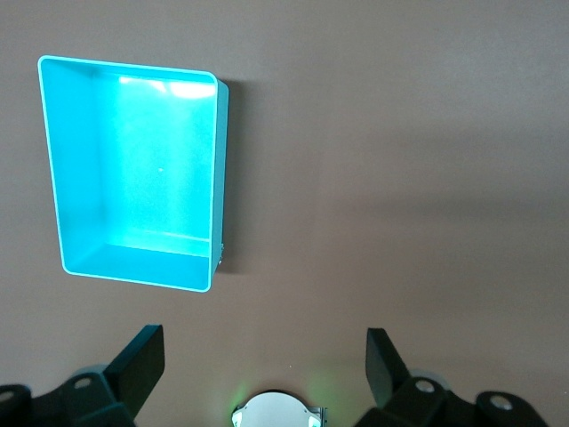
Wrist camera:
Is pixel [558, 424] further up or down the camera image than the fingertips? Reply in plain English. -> Pixel [558, 424] is further down in the camera image.
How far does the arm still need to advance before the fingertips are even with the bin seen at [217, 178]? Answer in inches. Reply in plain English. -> For the fingertips to be even with the bin seen at [217, 178], the arm must advance 14.7 in.
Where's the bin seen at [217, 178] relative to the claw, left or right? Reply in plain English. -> Relative to the gripper, the bin seen at [217, 178] is on the left.
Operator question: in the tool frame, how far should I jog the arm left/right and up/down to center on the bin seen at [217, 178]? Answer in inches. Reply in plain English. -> The sideways and vertical offset from the gripper's axis to the bin seen at [217, 178] is 3.8 in left and 3.5 in up.
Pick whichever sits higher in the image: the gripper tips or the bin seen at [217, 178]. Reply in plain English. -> The bin seen at [217, 178] is higher in the image.
